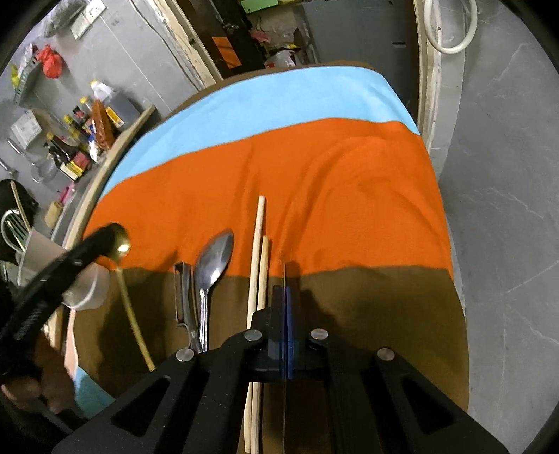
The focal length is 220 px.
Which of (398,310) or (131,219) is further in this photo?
(131,219)

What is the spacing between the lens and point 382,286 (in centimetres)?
11.9

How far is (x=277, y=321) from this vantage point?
8.8 cm

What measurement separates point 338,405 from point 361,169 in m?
0.163

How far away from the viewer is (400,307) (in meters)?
0.109

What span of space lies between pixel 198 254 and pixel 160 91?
2.320 feet

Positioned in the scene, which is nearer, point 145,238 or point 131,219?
point 145,238

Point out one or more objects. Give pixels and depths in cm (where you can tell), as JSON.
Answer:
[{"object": "white cup", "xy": [86, 286]}, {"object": "thin knife blade", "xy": [284, 277], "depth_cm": 13.4}, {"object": "gold spoon", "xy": [121, 245], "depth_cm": 12.7}]

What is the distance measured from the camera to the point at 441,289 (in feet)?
0.359

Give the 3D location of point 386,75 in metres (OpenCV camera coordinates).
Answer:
(0.510, -0.736, 0.764)

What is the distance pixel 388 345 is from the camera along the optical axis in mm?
98

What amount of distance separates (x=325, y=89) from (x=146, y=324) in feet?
1.078

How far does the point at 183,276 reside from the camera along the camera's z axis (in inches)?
6.11

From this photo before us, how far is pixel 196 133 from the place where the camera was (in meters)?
0.267

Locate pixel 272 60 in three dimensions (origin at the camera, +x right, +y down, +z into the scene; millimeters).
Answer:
(-46, -1154, 1169)

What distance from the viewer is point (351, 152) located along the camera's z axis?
6.85 inches

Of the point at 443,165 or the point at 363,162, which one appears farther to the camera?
the point at 443,165
